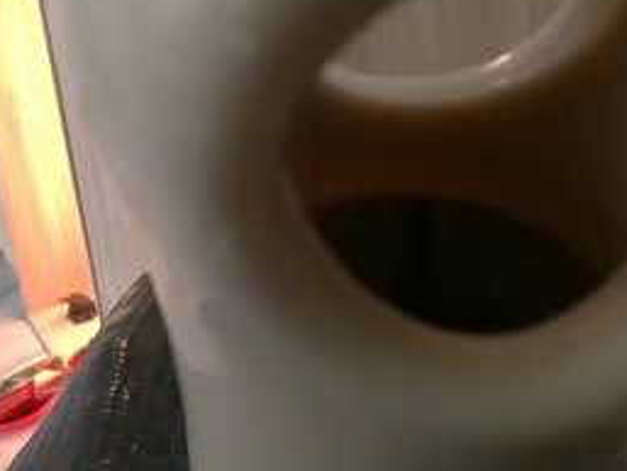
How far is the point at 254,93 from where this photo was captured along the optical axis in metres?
0.05

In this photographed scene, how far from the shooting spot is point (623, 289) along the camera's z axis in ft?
0.21

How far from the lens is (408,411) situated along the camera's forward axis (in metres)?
0.06

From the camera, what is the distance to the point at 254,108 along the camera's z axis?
51 mm

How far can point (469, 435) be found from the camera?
0.06 metres

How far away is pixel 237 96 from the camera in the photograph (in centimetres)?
5.0

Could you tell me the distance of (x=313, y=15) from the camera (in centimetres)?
4.9
